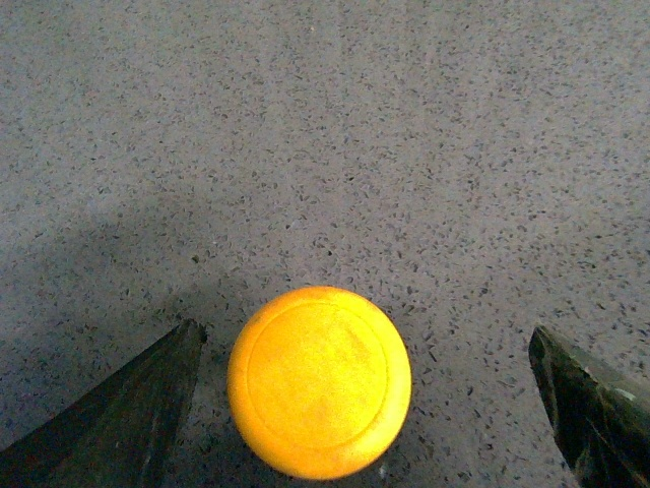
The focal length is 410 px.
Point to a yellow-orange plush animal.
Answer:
Not visible.
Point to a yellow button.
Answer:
320,382
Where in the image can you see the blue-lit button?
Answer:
No blue-lit button visible.
